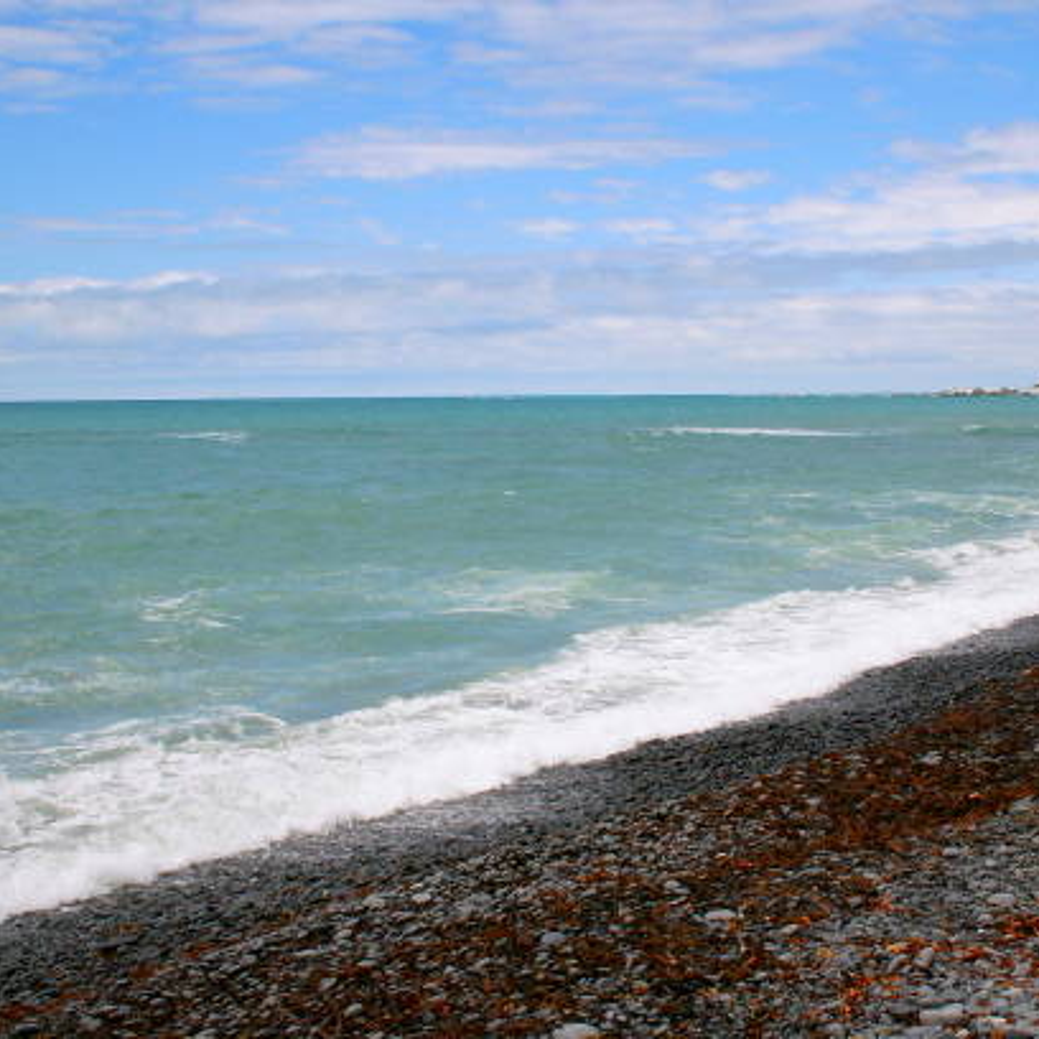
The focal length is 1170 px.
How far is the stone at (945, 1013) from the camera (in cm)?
585.2
